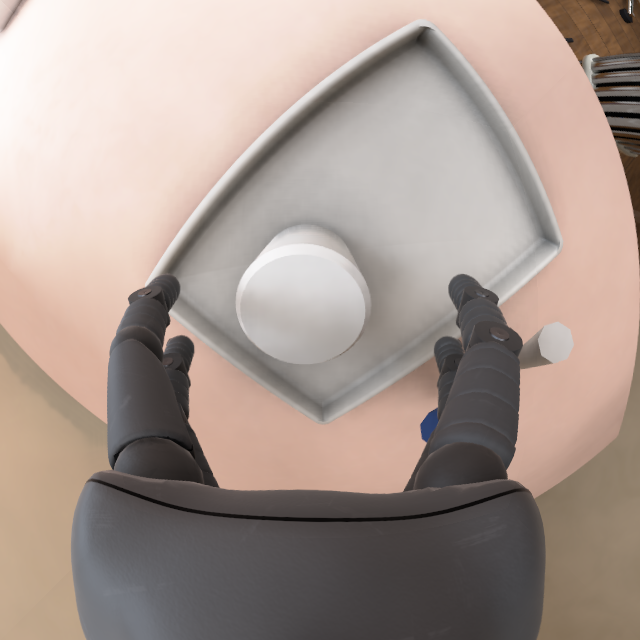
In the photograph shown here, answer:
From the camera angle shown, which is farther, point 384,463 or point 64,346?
point 384,463

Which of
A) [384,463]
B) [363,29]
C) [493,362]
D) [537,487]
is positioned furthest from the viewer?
[537,487]

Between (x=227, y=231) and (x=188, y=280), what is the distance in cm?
5.7

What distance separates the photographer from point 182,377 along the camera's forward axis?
116mm

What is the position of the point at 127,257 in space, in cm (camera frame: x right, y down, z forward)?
(-17.8, -5.8, 21.0)

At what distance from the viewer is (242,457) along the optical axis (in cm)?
36.3

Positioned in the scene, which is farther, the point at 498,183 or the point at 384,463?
the point at 384,463

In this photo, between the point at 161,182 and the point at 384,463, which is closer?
the point at 161,182

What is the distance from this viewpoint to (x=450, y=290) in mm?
123

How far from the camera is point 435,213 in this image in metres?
0.190

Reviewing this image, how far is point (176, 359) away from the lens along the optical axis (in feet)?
0.398

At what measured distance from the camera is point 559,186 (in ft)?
0.563

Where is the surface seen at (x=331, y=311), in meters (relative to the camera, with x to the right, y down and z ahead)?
(0.006, -0.005, 0.148)

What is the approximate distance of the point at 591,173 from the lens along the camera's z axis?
0.517ft

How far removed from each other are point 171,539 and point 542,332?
0.162 m

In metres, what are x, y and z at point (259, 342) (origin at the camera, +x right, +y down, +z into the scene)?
(-0.035, 0.013, 0.158)

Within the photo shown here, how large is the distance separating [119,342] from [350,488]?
1.511ft

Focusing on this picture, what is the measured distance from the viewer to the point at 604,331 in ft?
0.843

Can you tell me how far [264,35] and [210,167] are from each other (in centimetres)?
11.4

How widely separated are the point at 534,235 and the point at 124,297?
39.7 centimetres

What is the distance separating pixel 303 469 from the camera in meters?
0.377

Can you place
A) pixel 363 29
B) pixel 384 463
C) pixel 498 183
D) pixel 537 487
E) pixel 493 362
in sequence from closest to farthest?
pixel 493 362 → pixel 363 29 → pixel 498 183 → pixel 384 463 → pixel 537 487

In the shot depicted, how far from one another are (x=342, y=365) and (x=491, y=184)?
8.29 inches
